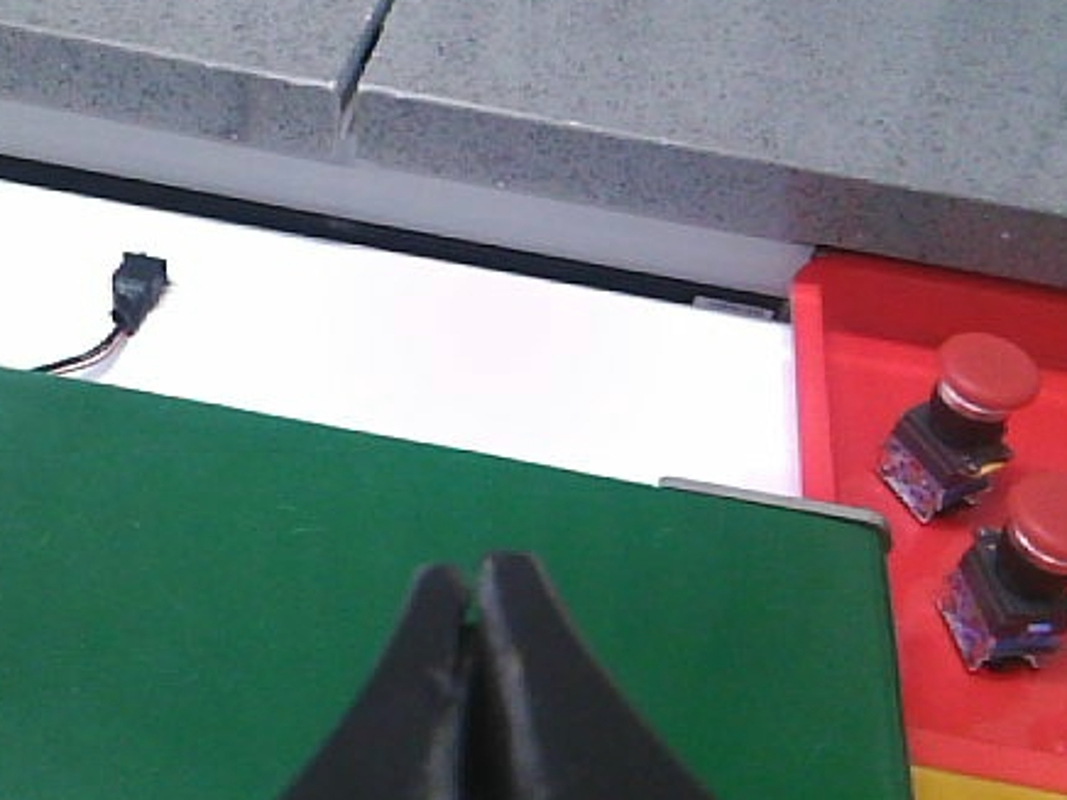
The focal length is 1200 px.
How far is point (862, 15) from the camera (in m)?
0.615
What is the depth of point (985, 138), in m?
0.540
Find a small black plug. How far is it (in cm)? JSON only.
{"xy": [143, 275], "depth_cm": 54.8}
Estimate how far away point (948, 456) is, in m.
0.473
